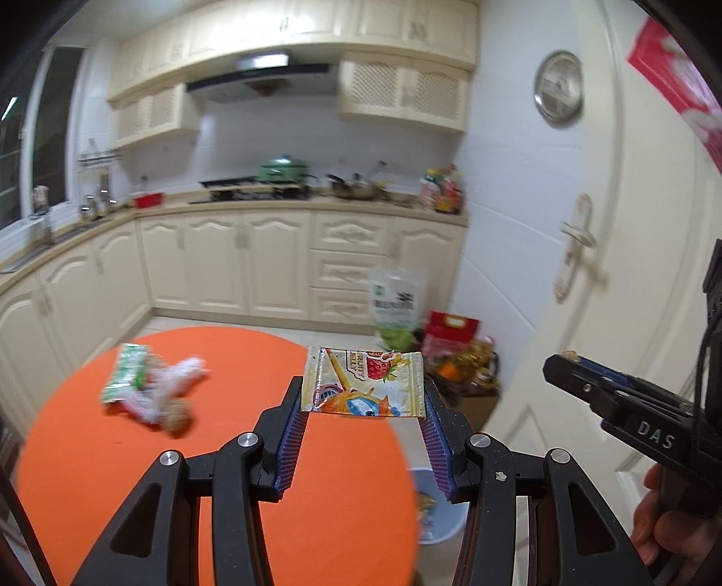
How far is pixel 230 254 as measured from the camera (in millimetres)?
1603

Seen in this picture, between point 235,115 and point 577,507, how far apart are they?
97.90 inches

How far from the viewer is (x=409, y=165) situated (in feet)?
6.149

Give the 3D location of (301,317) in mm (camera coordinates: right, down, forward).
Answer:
(-411, -15, 1828)

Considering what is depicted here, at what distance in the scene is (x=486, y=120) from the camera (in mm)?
1138

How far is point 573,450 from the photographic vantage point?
43.2 cm

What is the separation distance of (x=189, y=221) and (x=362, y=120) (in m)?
1.333

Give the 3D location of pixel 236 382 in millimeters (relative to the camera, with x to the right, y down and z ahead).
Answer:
(-171, 84, 351)

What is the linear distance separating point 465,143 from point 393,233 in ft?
2.541

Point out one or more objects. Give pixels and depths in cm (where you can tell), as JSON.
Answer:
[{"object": "flat fruit-jelly wrapper", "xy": [363, 382], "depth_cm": 10.9}, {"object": "crumpled white wrapper", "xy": [173, 383], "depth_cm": 30.4}, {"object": "white door", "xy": [586, 252], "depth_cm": 46.6}, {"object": "green-and-white wrapper", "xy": [126, 372]}, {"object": "round orange table", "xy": [225, 405], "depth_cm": 31.1}, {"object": "pale bin", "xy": [439, 506], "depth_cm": 80.7}]

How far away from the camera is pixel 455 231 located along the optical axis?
1566mm

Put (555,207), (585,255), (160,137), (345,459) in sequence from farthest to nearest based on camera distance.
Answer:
1. (160,137)
2. (555,207)
3. (585,255)
4. (345,459)

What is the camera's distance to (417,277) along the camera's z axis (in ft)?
5.394

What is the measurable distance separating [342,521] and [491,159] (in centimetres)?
147.8

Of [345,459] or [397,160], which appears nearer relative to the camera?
[345,459]

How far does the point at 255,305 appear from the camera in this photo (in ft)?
5.836

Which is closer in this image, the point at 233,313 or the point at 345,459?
the point at 345,459

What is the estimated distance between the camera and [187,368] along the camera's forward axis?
1.107ft
